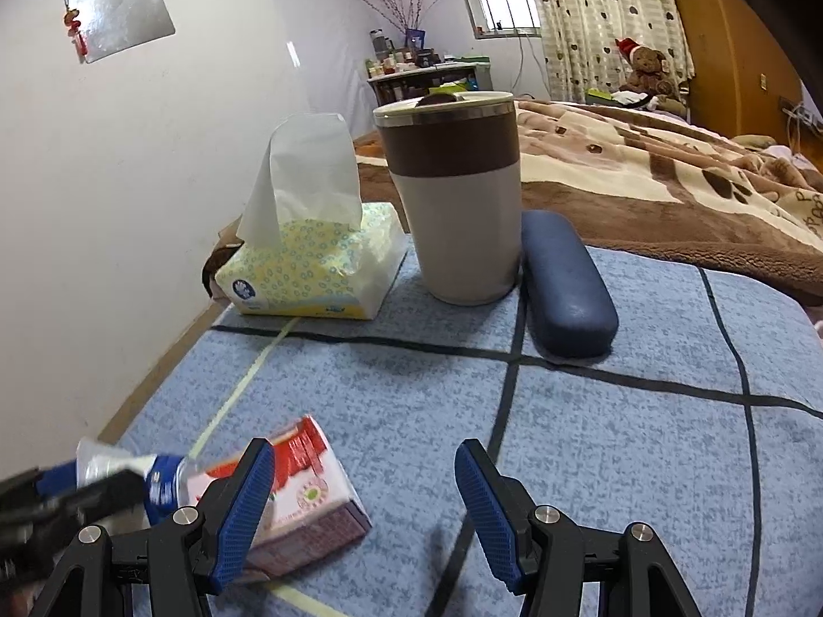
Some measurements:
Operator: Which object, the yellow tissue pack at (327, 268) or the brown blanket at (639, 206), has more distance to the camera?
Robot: That's the brown blanket.
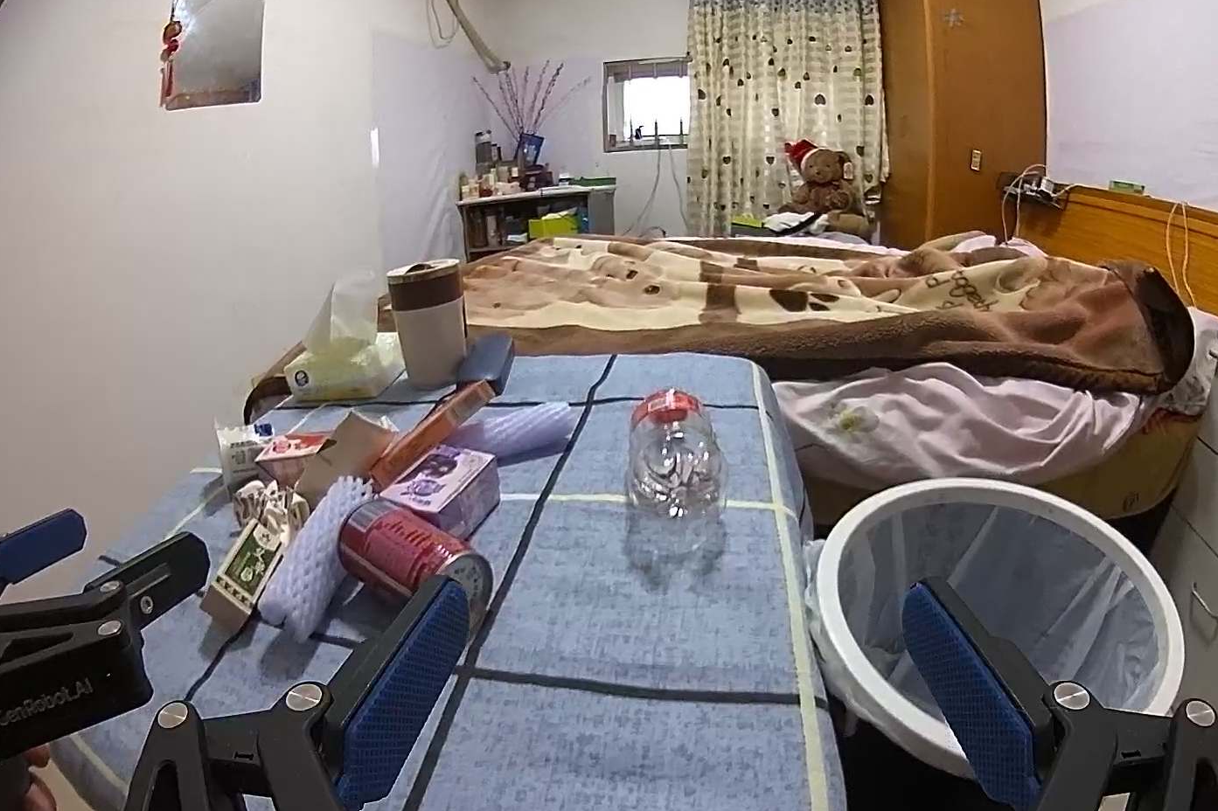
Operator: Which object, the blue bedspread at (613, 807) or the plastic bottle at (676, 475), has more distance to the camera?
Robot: That's the plastic bottle.
